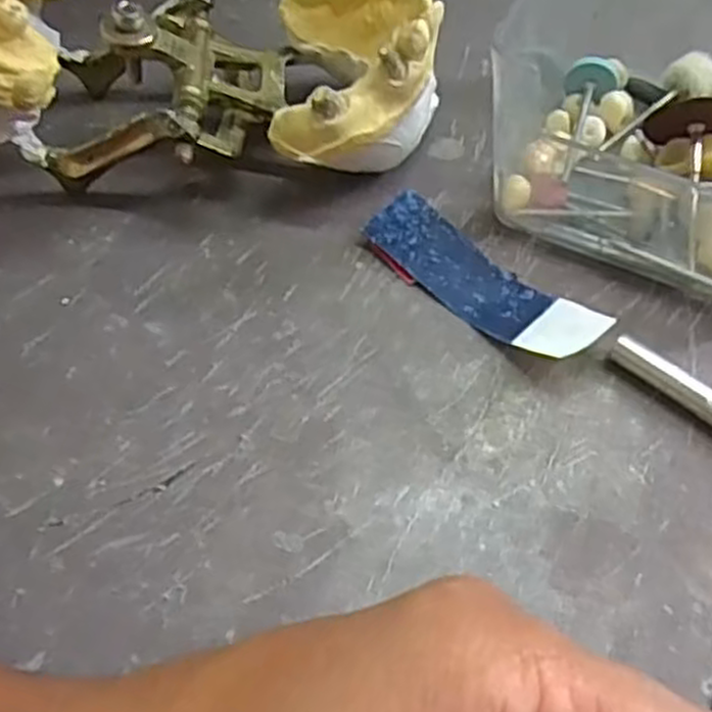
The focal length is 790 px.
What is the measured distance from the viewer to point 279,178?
0.831ft

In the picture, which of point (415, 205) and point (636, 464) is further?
point (415, 205)

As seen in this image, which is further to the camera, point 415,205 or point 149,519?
point 415,205

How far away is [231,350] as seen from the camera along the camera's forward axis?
0.219m

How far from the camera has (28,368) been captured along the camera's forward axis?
8.62 inches

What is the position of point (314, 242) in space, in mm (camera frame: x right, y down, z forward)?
(-13, -34, 240)

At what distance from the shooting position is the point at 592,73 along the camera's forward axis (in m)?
0.250

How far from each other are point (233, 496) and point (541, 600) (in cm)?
7.8

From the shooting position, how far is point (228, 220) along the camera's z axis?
0.245 m

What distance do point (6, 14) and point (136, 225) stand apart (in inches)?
2.69

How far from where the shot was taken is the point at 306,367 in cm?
21.5

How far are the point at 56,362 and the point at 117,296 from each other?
1.03 inches

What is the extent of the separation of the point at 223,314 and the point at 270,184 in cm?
5.1

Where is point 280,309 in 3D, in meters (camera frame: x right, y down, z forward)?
(-0.022, -0.013, 0.226)

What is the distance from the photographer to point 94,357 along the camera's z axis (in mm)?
220

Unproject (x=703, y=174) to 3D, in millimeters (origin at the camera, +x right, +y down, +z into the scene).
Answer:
(100, -52, 230)

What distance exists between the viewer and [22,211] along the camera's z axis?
253 millimetres

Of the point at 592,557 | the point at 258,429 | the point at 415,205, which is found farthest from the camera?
the point at 415,205

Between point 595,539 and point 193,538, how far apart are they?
96 mm

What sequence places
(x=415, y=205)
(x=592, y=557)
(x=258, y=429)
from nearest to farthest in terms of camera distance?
(x=592, y=557) < (x=258, y=429) < (x=415, y=205)

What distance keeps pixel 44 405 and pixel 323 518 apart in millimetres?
83

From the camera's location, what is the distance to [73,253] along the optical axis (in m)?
0.241

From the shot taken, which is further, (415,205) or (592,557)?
(415,205)
